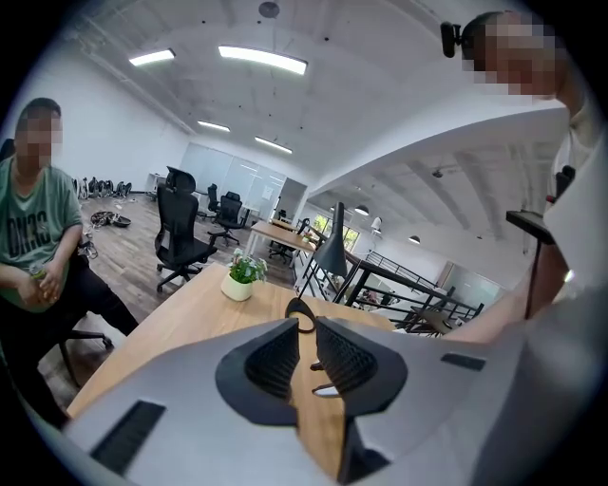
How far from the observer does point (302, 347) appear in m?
0.432

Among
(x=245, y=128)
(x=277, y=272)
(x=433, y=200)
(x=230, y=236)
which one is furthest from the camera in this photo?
(x=245, y=128)

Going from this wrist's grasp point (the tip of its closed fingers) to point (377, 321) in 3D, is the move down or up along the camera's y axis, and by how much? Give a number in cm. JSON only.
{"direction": "down", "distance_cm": 44.3}

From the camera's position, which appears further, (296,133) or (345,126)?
(296,133)

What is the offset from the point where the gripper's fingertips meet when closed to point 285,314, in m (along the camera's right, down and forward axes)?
(-0.090, 0.242, 0.448)

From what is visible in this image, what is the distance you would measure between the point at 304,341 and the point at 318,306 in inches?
11.16

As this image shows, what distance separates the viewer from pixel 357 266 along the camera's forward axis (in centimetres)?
124.3

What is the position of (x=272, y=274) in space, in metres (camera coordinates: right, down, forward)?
(-0.575, 0.538, 2.433)

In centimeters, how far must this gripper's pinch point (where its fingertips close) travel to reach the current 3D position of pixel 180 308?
49.2

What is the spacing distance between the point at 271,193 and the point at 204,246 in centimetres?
403.4

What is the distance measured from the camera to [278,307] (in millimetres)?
599

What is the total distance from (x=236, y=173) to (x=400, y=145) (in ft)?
16.285

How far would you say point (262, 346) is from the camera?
6.6 cm

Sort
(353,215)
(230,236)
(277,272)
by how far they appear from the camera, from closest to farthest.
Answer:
(277,272), (230,236), (353,215)

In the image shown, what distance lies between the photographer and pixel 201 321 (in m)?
0.354

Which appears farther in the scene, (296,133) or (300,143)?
(300,143)

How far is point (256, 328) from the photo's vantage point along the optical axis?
0.084 metres

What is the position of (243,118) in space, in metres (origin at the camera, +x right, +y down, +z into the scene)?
(-1.996, -4.109, 3.544)

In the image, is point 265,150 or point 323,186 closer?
point 323,186

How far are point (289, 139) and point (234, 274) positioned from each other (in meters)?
5.232

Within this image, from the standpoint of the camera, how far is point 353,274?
4.152ft

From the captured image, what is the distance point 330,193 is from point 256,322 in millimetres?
6723

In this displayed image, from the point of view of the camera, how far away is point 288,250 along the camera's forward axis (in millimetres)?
3601

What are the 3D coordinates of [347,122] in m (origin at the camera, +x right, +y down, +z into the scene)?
(0.935, -2.702, 2.551)

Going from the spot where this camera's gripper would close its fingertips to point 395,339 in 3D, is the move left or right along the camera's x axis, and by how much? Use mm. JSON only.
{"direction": "right", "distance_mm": 36}

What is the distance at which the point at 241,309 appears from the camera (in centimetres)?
48.5

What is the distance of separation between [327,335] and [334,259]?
1.339ft
